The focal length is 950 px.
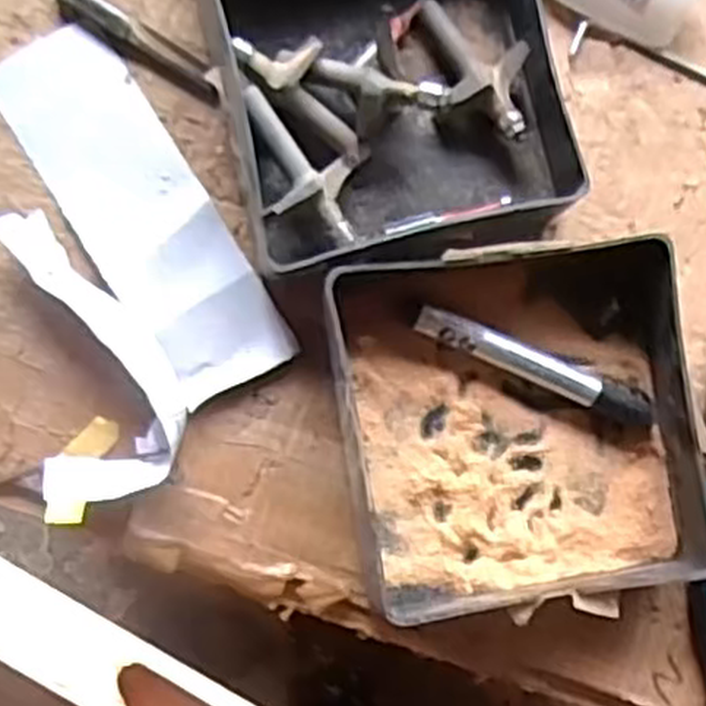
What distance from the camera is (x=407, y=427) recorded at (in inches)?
18.79

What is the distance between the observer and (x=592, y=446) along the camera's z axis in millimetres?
489

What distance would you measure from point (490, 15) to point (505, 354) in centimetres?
17.8

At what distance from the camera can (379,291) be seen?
1.551 ft

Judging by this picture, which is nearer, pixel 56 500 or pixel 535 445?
pixel 56 500

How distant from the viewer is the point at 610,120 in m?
0.512

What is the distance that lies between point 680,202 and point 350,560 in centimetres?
25.6

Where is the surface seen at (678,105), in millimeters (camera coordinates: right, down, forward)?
(174, -131, 518)

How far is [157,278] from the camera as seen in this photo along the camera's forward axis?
466 mm

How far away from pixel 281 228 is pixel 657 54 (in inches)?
8.77

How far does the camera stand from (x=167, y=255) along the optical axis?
0.467 metres

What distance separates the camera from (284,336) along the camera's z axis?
0.475m

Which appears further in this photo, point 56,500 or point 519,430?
point 519,430

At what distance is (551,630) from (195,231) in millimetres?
271

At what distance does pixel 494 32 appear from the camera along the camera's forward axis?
50.5 centimetres

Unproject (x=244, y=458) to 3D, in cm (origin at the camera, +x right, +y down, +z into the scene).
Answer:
(-5.4, 5.2, 46.9)

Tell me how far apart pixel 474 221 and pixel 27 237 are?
0.218 metres

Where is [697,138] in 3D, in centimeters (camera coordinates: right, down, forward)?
(18.4, -11.4, 51.7)

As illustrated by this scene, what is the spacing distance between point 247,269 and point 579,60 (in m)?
0.208

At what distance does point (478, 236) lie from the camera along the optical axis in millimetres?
478
